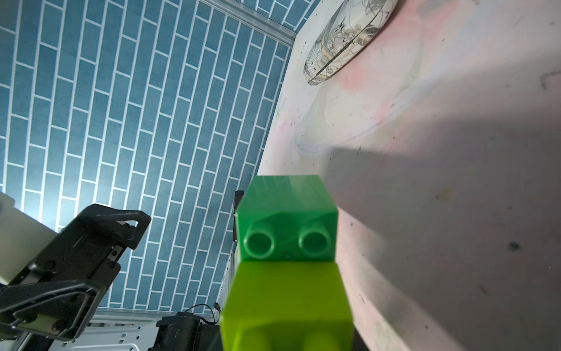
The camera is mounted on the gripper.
What is the true 3D distance from the spot at (387, 324) to the spot at (512, 303) in inches? -> 2.3 inches
i need the depth for the spot at (387, 324)
Report lengths in inches. -> 4.5 inches
Which is closer to the camera if you compare the spot at (507, 166) and the spot at (197, 82)? -> the spot at (507, 166)
how far apart the spot at (197, 82) and the spot at (405, 273)
Report lengths in inches. -> 28.1 inches
Please determine how far apart the spot at (507, 166) and the spot at (84, 186) are. Report lengths in inches. -> 35.3 inches
